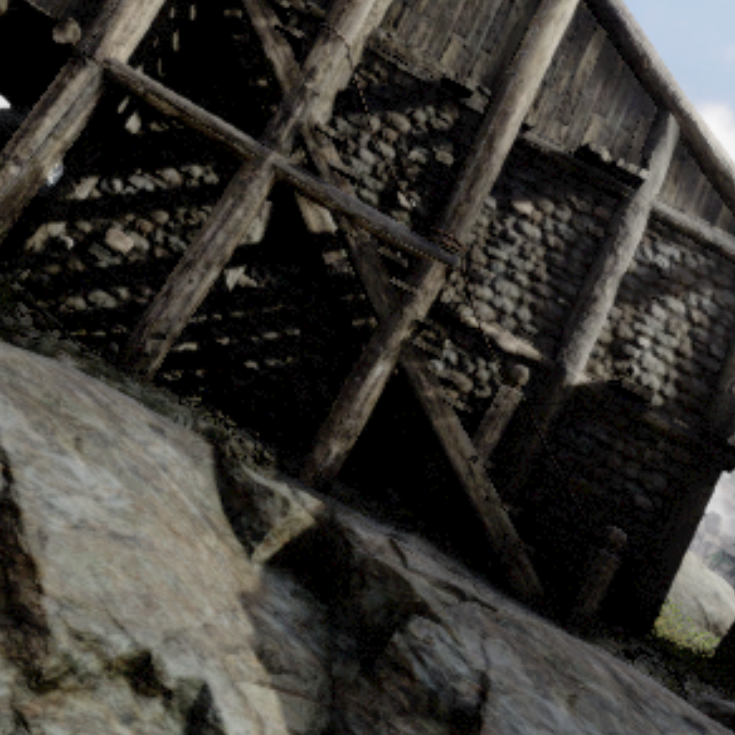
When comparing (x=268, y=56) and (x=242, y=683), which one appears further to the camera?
(x=268, y=56)

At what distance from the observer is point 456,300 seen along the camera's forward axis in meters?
11.8

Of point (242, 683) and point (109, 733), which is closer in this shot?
point (109, 733)

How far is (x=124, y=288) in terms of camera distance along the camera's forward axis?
11.1 meters

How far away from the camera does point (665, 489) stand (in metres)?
12.1

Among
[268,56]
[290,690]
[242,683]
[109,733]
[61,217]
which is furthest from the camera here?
[61,217]

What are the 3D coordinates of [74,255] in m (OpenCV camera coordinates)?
(-4.13, -1.60, 10.97)

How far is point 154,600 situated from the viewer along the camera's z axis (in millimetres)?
5430

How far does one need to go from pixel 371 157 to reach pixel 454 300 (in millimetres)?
2448

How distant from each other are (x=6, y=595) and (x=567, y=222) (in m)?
9.69

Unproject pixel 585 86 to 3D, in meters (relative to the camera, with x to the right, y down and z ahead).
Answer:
(3.27, -4.28, 12.29)

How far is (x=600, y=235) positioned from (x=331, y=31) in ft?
16.9

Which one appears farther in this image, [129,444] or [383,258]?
[383,258]

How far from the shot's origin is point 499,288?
39.1ft

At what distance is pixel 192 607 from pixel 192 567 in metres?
0.43

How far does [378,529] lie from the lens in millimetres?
8809

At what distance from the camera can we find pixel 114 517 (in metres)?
5.67

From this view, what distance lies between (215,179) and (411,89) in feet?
10.6

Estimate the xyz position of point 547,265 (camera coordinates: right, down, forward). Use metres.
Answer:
(2.62, -1.54, 12.07)

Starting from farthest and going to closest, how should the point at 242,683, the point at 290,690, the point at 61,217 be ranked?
the point at 61,217, the point at 290,690, the point at 242,683

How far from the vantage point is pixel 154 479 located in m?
6.50

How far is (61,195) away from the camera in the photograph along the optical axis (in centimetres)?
1092

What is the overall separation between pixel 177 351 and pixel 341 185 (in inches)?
134
